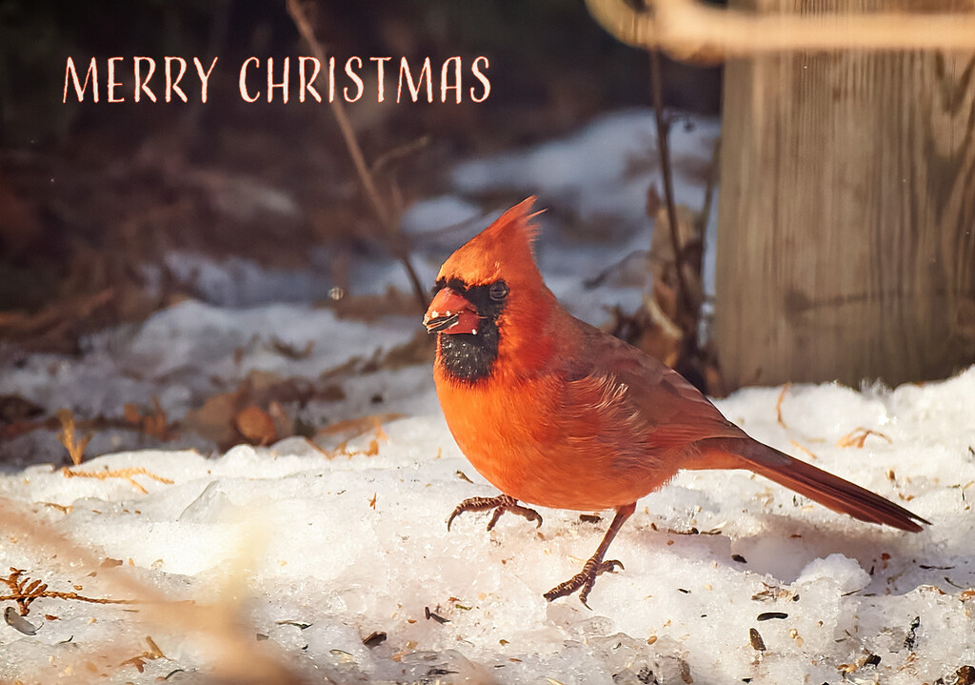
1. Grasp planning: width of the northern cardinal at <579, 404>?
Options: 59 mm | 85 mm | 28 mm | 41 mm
85 mm
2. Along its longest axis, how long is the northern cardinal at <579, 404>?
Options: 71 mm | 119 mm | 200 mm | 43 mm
200 mm
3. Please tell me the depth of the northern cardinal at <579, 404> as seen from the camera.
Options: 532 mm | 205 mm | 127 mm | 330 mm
532 mm
